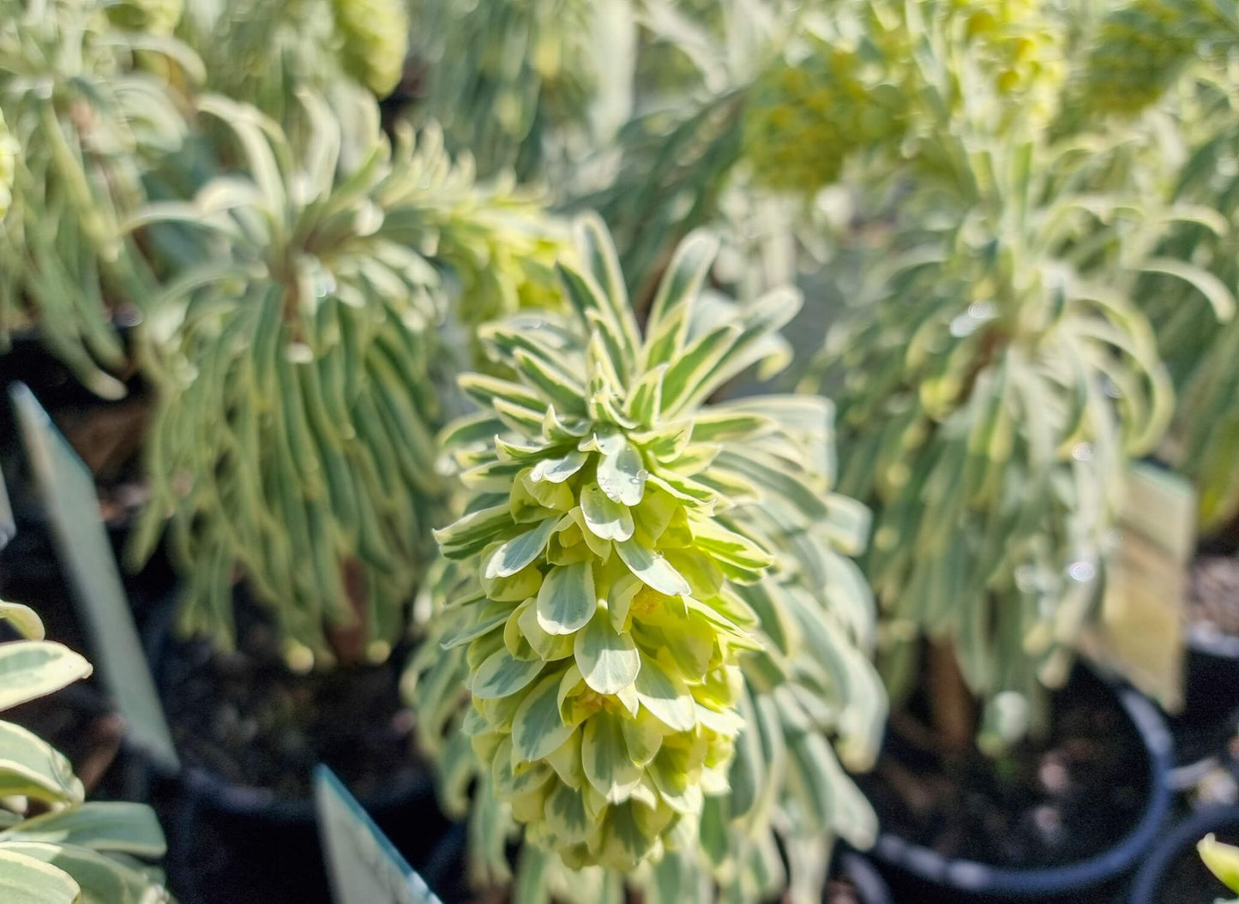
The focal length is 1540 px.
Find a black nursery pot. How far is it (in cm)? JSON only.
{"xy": [1055, 879], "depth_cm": 64.7}
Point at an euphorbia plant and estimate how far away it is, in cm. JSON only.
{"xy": [647, 598], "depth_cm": 41.8}
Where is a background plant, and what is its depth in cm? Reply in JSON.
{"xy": [319, 363], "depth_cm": 56.7}
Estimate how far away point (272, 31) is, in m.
0.698
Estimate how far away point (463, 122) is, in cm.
80.6
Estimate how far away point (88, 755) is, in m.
0.692
